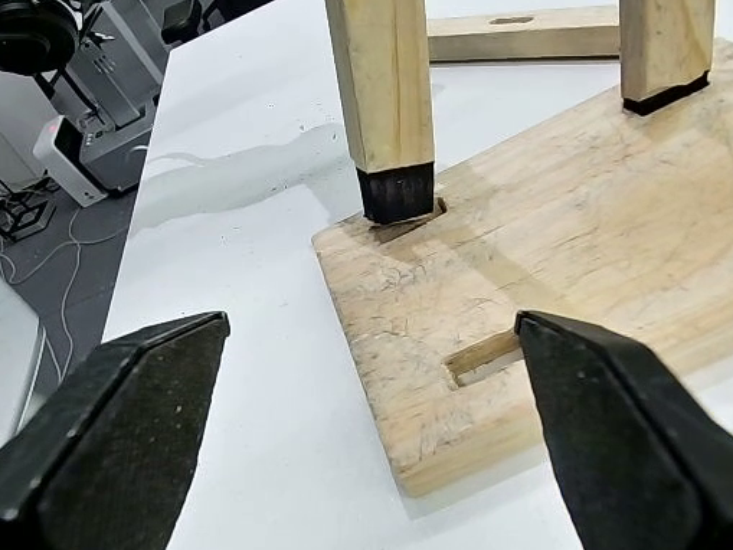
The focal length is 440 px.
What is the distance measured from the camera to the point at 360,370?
17.0cm

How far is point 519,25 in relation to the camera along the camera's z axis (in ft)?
1.03

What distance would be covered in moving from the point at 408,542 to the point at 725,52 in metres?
0.28

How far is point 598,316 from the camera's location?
0.15 meters

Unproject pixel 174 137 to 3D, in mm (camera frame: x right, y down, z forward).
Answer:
(-190, -136, 448)

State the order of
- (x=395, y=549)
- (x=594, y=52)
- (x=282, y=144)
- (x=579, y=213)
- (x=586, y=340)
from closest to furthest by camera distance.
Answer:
(x=586, y=340)
(x=395, y=549)
(x=579, y=213)
(x=594, y=52)
(x=282, y=144)

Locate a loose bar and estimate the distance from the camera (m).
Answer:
(523, 33), 0.305 m

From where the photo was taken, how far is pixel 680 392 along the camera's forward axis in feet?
0.20

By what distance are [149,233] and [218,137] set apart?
120mm

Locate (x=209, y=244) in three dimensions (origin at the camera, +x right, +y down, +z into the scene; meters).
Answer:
(-0.109, -0.021, 0.310)

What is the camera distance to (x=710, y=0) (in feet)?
0.61

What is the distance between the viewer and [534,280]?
0.563 ft

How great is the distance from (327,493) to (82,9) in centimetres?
34.7

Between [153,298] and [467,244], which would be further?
[153,298]

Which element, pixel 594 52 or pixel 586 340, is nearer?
pixel 586 340

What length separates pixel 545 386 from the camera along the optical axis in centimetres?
8.8

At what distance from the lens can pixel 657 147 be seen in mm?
196

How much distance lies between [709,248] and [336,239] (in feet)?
0.52
